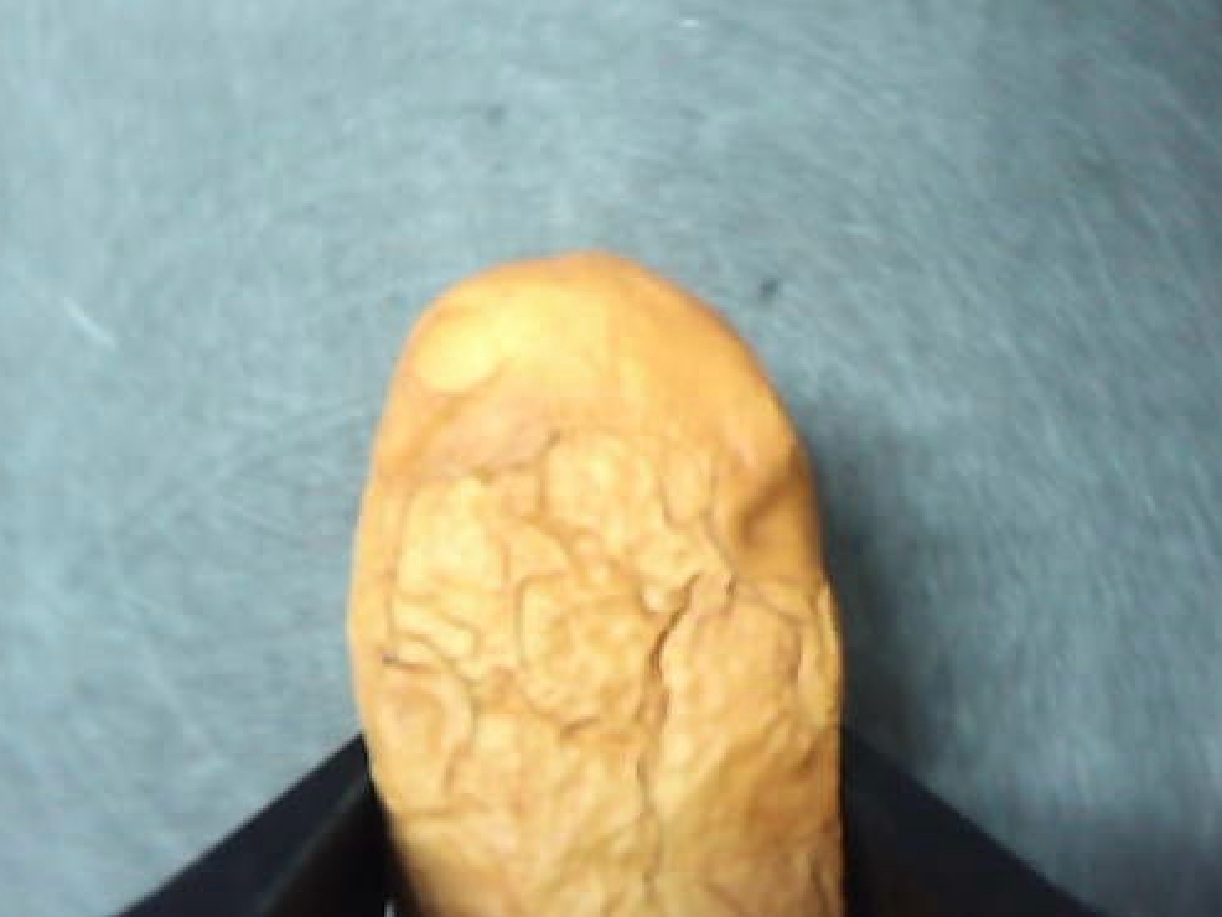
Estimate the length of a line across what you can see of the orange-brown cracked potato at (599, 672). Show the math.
Physical size ≈ 4.4 cm
Opposite edges: (355, 672), (839, 672)
Size in pixels = 839 − 355 = 484 px
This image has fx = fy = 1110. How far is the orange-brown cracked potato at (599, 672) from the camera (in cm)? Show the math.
Distance from the camera = focal length × physical size / size in pixels = 1110 × 4.4 / 484 = 10.1 cm
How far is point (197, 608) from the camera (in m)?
0.156
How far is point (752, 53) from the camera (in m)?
0.170
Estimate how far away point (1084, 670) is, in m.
0.148
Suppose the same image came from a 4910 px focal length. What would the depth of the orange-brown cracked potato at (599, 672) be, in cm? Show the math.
Distance from the camera = focal length × physical size / size in pixels = 4910 × 4.4 / 484 = 44.6 cm
